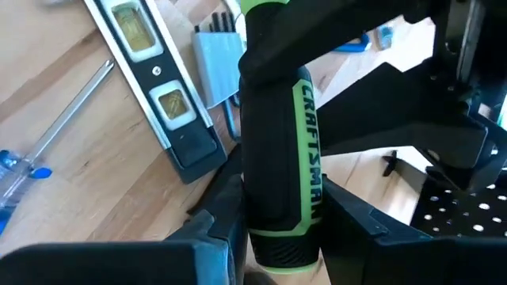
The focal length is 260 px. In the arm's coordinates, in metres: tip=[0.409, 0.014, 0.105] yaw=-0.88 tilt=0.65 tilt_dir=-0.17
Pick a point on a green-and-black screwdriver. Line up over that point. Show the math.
Green-and-black screwdriver: pixel (276, 135)
Going straight down, the gripper lands at: (205, 172)
Error right in the image ≈ -0.020 m (measured in the arm's xy plane; from this camera angle, the point appears right of the landing spot)
Error up in the image ≈ 0.019 m
Image right, in the arm's axes = (cos(yaw), sin(yaw)) = (cos(-0.88), sin(-0.88)) = (0.637, -0.771)
Image up, in the arm's axes = (-sin(yaw), cos(yaw)) = (0.771, 0.637)
Move = error right × image right + error up × image up = -0.020 × (0.637, -0.771) + 0.019 × (0.771, 0.637) = (0.002, 0.028) m
Target = tip + move = (0.409, 0.014) + (0.002, 0.028) = (0.411, 0.042) m
Distance to move = √(0.002² + 0.028²) = 0.028 m
Lined up to begin with (within 0.02 m)? 0.028 ≥ 0.02, so no
